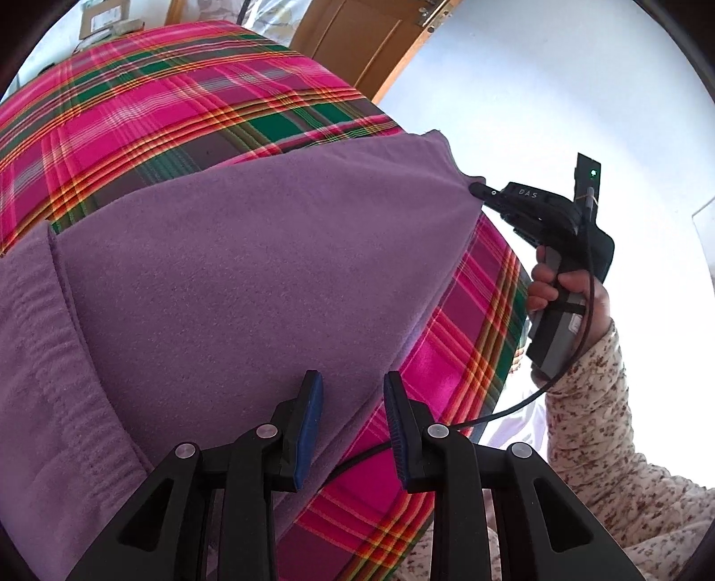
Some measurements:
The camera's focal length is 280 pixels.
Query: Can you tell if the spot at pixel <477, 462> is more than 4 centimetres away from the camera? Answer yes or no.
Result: yes
